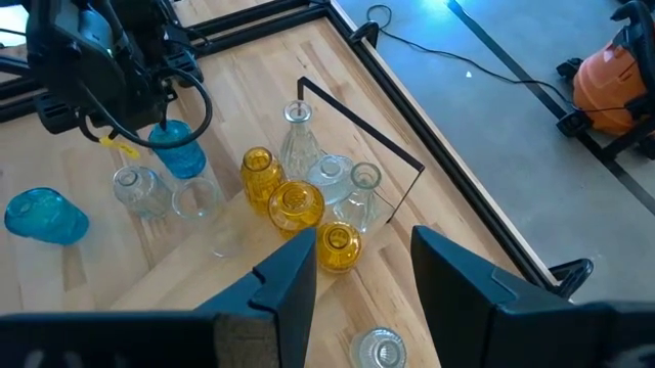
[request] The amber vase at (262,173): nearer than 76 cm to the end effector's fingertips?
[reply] Yes.
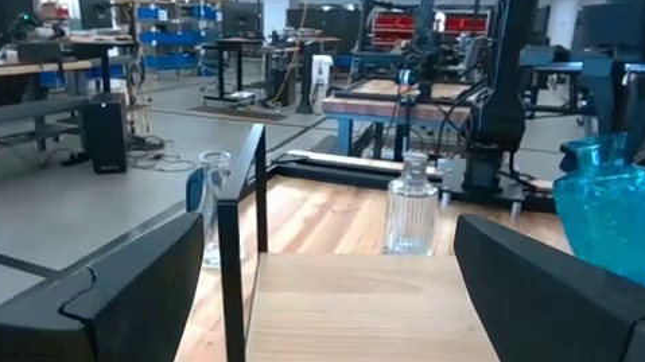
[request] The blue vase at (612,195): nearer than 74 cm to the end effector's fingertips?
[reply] Yes.
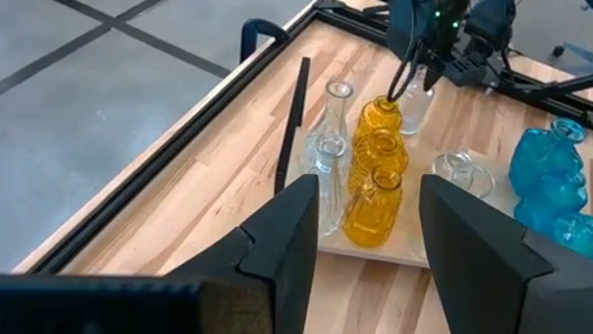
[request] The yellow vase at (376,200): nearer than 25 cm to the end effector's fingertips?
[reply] No.
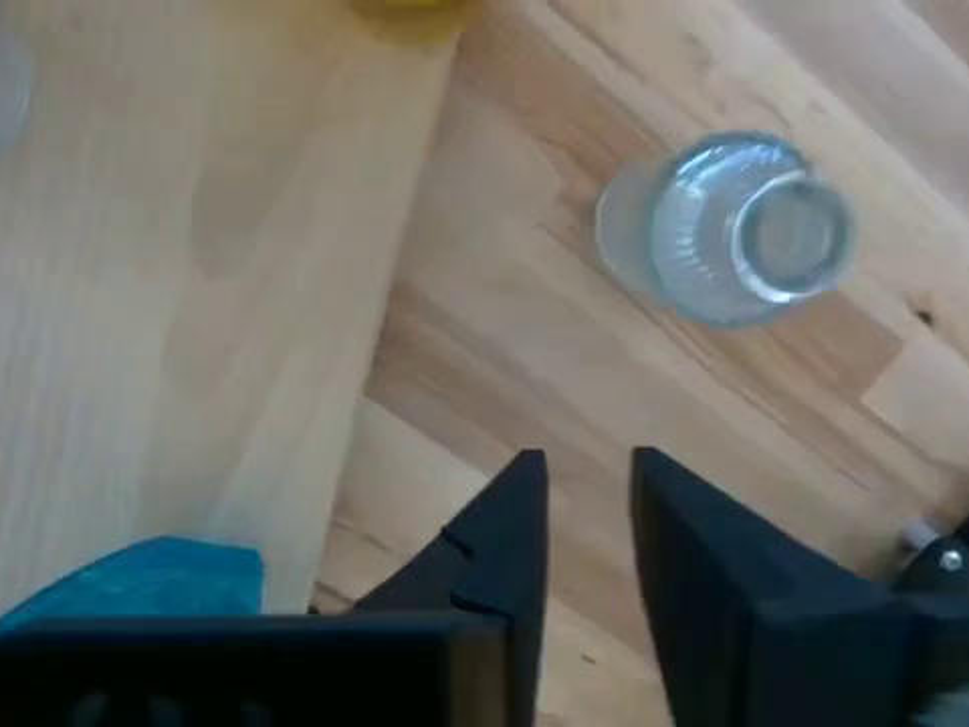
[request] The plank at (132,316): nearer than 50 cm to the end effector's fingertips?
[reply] Yes.
